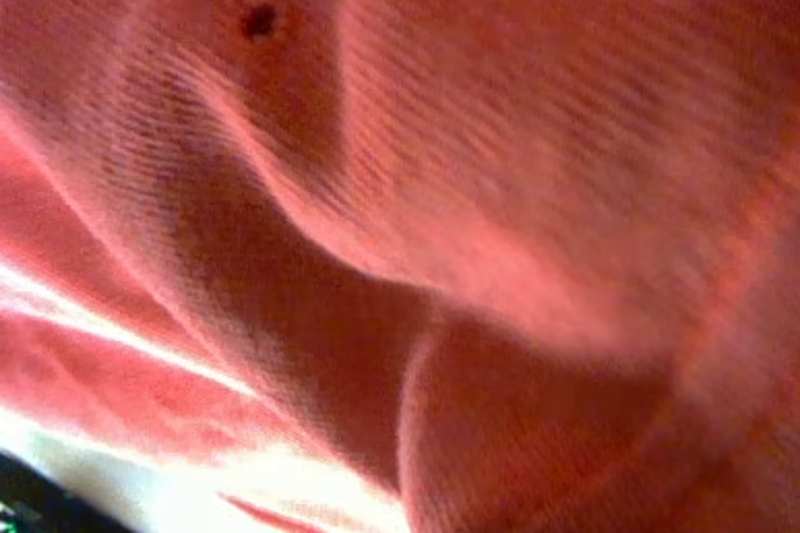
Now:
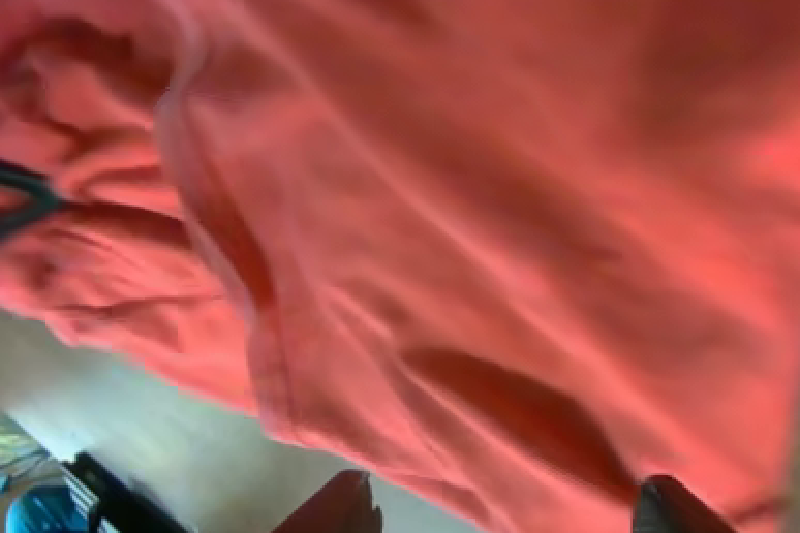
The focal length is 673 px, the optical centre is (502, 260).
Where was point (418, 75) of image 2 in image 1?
out of view
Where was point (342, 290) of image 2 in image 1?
out of view
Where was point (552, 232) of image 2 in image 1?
out of view
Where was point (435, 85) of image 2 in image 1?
out of view
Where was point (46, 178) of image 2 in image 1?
out of view
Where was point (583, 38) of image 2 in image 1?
out of view
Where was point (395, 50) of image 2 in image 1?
out of view
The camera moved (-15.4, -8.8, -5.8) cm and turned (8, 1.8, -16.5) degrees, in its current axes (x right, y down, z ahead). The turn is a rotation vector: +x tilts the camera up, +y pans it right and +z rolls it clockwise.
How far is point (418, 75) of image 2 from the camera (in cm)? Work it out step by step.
Match in image 1: out of view, so can't triangulate
Depth by eye ≈ 19.3 cm
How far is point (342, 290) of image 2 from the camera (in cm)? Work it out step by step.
Match in image 1: out of view, so can't triangulate
Depth by eye ≈ 23.5 cm
